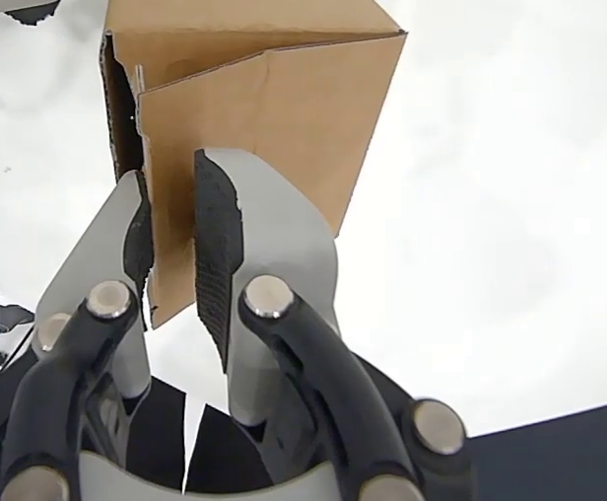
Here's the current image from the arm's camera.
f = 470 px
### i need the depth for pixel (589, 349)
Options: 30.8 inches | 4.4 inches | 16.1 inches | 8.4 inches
16.1 inches

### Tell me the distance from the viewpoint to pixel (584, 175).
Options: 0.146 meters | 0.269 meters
0.269 meters

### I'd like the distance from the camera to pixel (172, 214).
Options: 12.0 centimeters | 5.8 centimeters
12.0 centimeters

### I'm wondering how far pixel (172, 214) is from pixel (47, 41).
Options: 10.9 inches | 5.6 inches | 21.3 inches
5.6 inches

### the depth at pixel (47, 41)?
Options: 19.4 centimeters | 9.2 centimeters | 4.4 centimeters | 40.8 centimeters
19.4 centimeters

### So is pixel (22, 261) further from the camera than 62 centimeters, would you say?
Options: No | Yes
No

